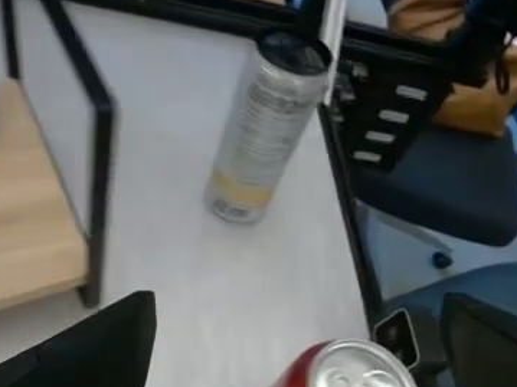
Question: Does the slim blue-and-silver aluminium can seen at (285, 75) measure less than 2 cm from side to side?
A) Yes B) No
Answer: B

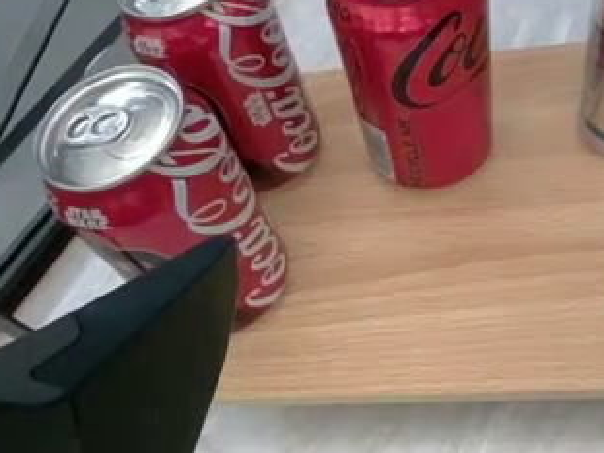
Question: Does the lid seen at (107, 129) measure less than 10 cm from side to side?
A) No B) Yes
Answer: B

